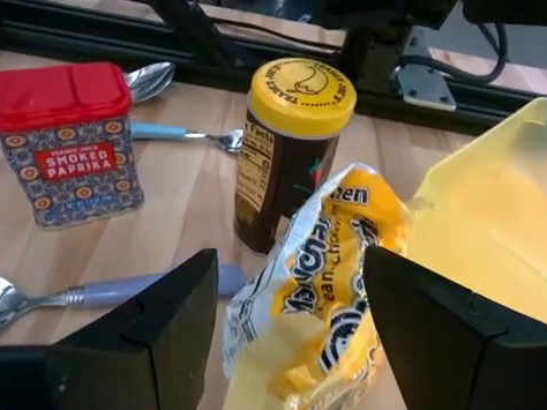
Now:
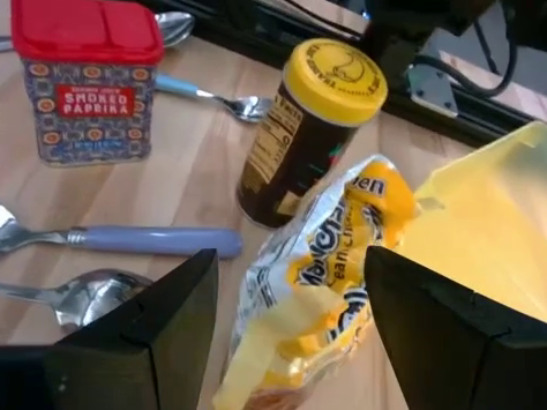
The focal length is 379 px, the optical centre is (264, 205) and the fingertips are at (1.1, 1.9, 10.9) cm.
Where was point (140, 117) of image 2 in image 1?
[124, 168]
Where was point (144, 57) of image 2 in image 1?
[113, 110]
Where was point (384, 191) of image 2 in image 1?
[369, 198]
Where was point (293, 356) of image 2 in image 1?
[287, 393]
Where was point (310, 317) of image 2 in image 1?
[292, 348]
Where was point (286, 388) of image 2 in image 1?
out of view
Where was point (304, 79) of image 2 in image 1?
[265, 100]
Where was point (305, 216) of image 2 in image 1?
[282, 239]
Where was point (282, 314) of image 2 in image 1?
[264, 349]
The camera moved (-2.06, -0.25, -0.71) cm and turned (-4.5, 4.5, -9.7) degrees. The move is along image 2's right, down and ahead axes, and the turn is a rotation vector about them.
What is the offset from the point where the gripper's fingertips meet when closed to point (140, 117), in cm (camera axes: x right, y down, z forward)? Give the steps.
Match in image 1: (124, 168)
Lens distortion: small
With the camera's turn undone = (124, 168) rotated by (4.5, -4.5, 9.7) degrees = (98, 109)
Disparity in x = 98 − 140 = -42 px
Pixels from centre = 98 − 264 = -166 px
Depth = (focal length × move right − pixels from centre × move ahead) / disparity = (379 × (-2.06) − (-166) × (-0.71)) / (-42) = (-780.74 − 117.86) / (-42) = -898.6 / (-42) = 21.4 cm
Right of the camera = (x − centre x) × depth / focal length = (140 − 264) × 21.4 / 379 = -7.0 cm
Down from the camera = (y − centre y) × depth / focal length = (117 − 205) × 21.4 / 379 = -5.0 cm
From the fingertips = (right, down, depth) − fingertips = (-7.0, -5.0, 21.4) − (1.1, 1.9, 10.9) = (-8.1, -6.9, 10.5) cm
Between the fingers? no
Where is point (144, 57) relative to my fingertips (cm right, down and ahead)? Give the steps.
Match in image 1: (113, 110)
Lens distortion: small
With the camera's turn undone = (113, 110) rotated by (4.5, -4.5, 9.7) degrees = (95, 45)
Disparity in x = 95 − 144 = -49 px
Pixels from centre = 95 − 264 = -169 px
Depth = (focal length × move right − pixels from centre × move ahead) / disparity = (379 × (-2.06) − (-169) × (-0.71)) / (-49) = (-780.74 − 119.99) / (-49) = -900.73 / (-49) = 18.4 cm
Right of the camera = (x − centre x) × depth / focal length = (144 − 264) × 18.4 / 379 = -5.8 cm
Down from the camera = (y − centre y) × depth / focal length = (57 − 205) × 18.4 / 379 = -7.2 cm
From the fingertips = (right, down, depth) − fingertips = (-5.8, -7.2, 18.4) − (1.1, 1.9, 10.9) = (-6.9, -9.1, 7.5) cm
Between the fingers? no
